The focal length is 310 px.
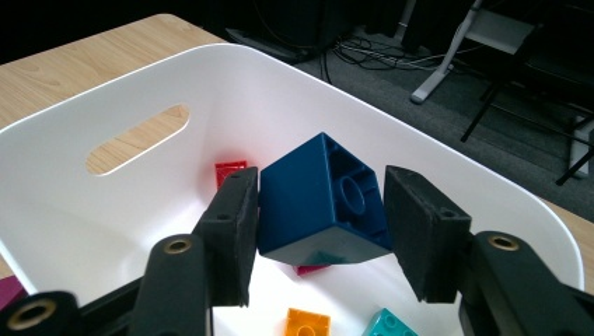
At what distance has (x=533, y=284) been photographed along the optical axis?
0.054 meters

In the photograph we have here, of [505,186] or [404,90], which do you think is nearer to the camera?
[505,186]

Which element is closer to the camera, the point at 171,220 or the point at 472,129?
the point at 171,220

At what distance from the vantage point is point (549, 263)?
0.493ft

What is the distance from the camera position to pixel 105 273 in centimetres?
22.7

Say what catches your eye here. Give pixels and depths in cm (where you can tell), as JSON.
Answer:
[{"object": "orange block", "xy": [306, 322], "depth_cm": 22.3}, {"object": "teal block", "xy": [388, 326]}, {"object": "blue block", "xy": [322, 200], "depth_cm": 8.5}]

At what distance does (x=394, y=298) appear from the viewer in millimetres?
256

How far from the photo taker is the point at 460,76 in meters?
1.904

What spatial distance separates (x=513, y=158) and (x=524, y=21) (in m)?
0.696

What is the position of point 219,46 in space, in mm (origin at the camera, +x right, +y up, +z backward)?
(-57, 90, -224)

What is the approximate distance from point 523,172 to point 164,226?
5.297 ft

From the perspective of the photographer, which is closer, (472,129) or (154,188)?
(154,188)

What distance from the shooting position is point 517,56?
1236 mm

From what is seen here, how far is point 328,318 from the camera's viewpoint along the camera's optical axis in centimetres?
22.6

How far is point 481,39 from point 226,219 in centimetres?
195.3

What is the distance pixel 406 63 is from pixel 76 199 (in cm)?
202.2

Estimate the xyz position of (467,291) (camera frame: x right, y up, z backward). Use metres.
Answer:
(0.038, -0.028, -0.068)

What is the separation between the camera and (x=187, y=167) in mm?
275
